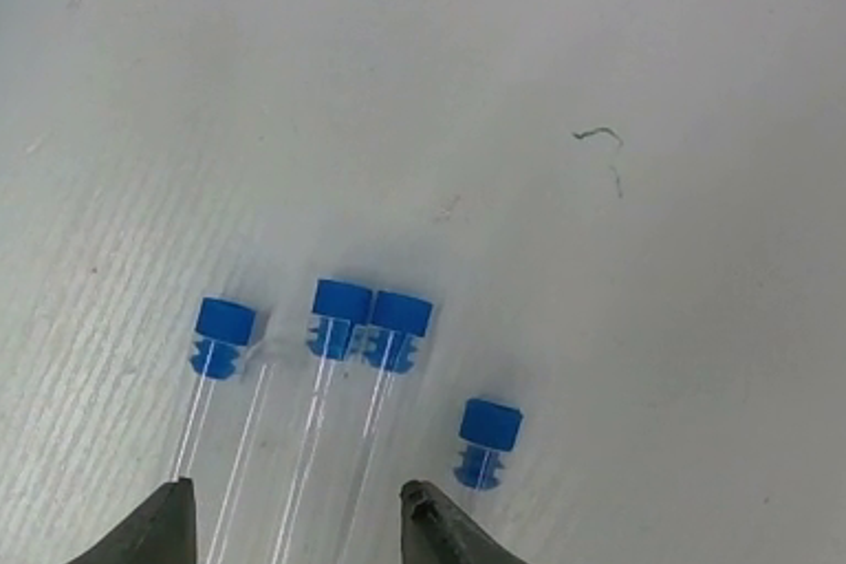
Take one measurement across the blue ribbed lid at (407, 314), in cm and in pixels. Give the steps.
Physical size: about 1.3 cm
Edge pixels: (372, 306), (428, 320)
Size in the image = sqrt((428 - 372)^2 + (320 - 306)^2) = 58 px
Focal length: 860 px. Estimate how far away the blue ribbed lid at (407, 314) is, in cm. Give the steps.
Distance = focal length * physical size / size in the image = 860 * 1.3 / 58 = 19.3 cm
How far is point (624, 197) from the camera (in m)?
0.19
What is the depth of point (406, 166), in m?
0.20
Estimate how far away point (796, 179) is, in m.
0.19
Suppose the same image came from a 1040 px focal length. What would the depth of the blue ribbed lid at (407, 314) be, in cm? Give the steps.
Distance = focal length * physical size / size in the image = 1040 * 1.3 / 58 = 23.3 cm
